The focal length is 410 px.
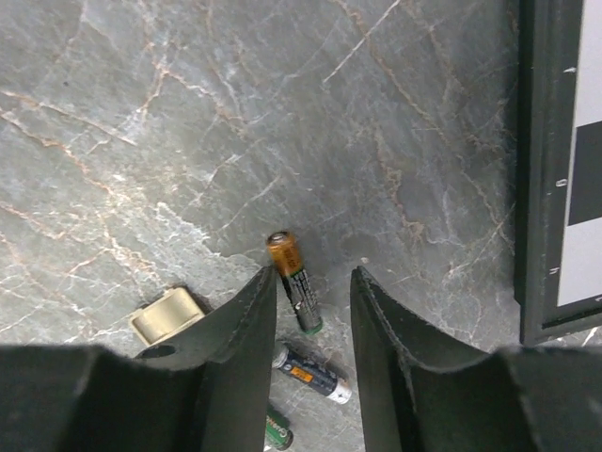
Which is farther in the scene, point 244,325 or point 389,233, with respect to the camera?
point 389,233

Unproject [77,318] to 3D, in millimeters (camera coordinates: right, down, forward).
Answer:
(-81, 34, 151)

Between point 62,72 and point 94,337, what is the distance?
94 mm

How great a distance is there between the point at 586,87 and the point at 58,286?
18.2cm

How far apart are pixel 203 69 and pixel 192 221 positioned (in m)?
0.05

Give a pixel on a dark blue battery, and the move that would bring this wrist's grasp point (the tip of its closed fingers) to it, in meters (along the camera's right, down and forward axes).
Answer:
[311, 372], offset (0.000, 0.043, 0.017)

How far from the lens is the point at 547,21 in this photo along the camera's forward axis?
107mm

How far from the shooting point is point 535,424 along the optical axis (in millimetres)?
30

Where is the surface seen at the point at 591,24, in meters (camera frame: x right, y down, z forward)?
(0.080, -0.056, 0.108)

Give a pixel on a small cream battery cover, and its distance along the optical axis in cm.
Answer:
(163, 314), 15.2 cm

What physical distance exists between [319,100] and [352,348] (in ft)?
0.35

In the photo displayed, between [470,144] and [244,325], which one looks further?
[470,144]

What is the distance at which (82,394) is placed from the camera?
0.106 feet

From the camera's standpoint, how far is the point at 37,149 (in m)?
0.12

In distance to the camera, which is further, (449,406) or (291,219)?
(291,219)

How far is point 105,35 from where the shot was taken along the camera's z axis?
114 millimetres

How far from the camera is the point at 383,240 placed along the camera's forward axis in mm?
154

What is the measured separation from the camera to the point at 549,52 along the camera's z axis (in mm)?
111

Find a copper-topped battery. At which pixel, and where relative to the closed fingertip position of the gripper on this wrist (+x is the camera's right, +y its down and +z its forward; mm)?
(296, 282), offset (-6, 4, 3)

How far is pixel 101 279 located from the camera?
145 millimetres
